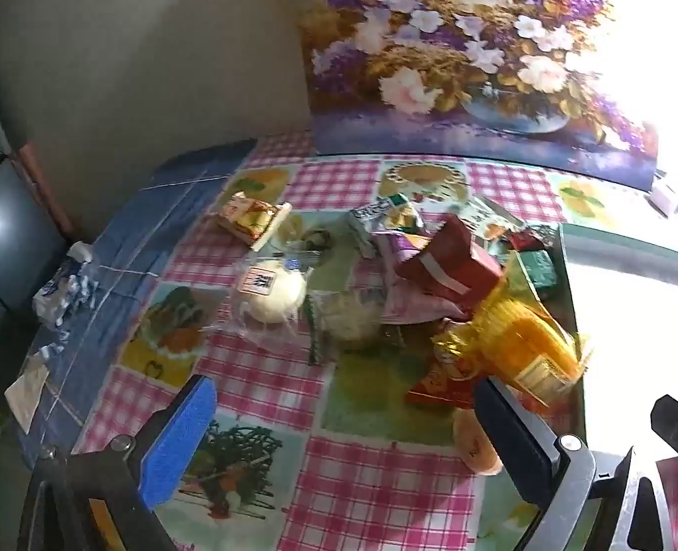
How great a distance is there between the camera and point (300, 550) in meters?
0.14

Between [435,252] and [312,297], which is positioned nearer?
[435,252]

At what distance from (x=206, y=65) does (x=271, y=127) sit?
21.2cm

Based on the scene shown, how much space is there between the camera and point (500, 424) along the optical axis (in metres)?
0.08

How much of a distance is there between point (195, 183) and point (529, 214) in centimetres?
54.2

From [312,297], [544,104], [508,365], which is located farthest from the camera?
[544,104]

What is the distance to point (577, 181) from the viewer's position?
0.33 meters

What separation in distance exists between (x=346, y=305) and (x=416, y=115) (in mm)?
314

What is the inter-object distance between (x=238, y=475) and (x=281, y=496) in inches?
1.50

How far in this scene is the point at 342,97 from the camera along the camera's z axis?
403mm

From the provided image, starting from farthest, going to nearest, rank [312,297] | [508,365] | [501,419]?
[312,297], [508,365], [501,419]

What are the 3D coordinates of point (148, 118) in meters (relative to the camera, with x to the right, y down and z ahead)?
(-0.492, -0.413, 0.597)

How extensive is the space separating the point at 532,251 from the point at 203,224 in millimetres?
420

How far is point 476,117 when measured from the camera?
362 mm

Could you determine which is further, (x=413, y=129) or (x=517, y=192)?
(x=413, y=129)

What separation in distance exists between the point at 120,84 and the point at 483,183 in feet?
2.88

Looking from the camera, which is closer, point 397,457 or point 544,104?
point 397,457

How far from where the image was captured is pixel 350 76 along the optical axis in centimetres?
38.1

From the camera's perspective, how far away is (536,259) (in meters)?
0.23

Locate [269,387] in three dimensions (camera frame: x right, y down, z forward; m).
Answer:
(-0.057, 0.090, 0.231)

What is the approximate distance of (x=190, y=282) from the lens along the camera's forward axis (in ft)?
1.09

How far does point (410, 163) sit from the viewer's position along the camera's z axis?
16.04 inches

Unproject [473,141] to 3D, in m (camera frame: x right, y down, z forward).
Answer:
(0.196, -0.198, 0.385)
